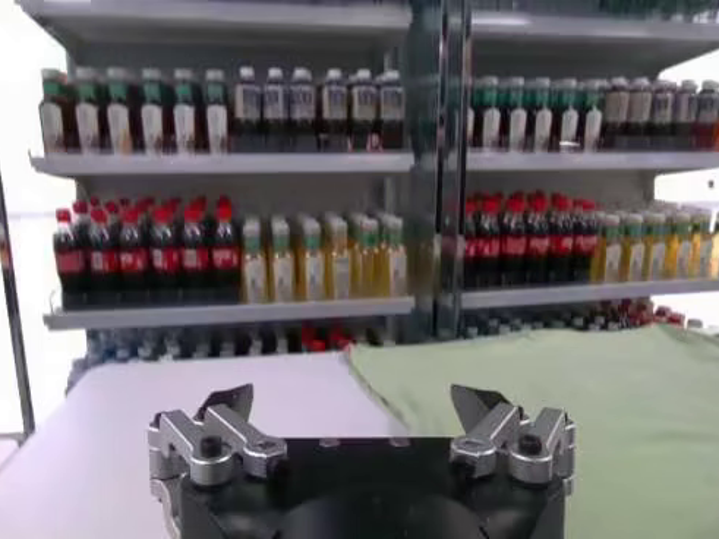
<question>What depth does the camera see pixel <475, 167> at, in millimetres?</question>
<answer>The camera is 1260 mm from pixel <475, 167>.</answer>
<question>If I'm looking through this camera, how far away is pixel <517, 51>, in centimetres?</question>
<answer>147.0 cm, roughly.</answer>
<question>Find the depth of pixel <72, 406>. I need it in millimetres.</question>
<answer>Roughly 512 mm.</answer>
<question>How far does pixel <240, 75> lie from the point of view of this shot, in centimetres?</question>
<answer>Roughly 113.2 cm.</answer>
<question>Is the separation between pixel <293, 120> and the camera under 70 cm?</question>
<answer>No.</answer>
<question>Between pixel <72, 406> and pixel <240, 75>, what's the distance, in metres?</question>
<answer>Looks like 0.872 m.</answer>
